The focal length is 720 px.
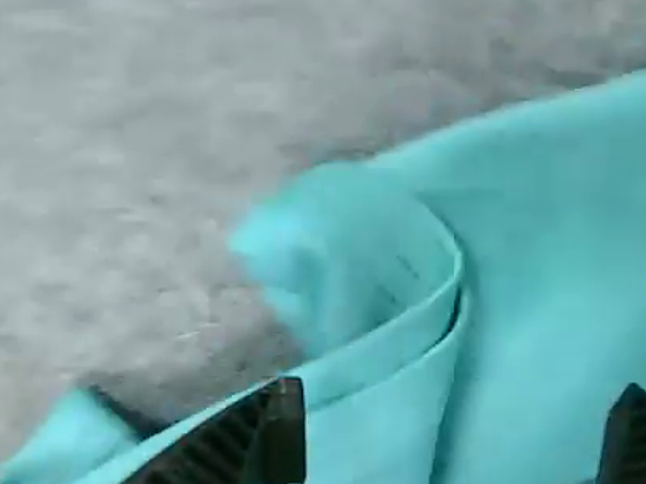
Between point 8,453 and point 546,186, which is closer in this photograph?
point 546,186

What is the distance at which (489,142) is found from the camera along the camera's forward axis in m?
0.146

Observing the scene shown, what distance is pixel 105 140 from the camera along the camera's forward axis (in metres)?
0.157

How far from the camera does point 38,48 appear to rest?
0.502 ft

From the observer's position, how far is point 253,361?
168 mm

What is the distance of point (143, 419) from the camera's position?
0.565 feet

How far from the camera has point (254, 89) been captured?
0.505 ft

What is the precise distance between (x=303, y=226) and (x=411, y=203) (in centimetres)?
2.3

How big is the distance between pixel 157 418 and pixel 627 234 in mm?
114

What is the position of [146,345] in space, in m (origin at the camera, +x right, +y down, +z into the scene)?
(-0.041, 0.024, 0.167)

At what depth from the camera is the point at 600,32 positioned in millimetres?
150

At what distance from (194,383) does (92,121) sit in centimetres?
6.3

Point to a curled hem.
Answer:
(384,275)

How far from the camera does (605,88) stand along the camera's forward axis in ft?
0.476

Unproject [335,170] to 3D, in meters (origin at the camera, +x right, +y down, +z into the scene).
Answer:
(0.003, -0.015, 0.154)

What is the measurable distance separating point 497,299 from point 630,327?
3.0 centimetres
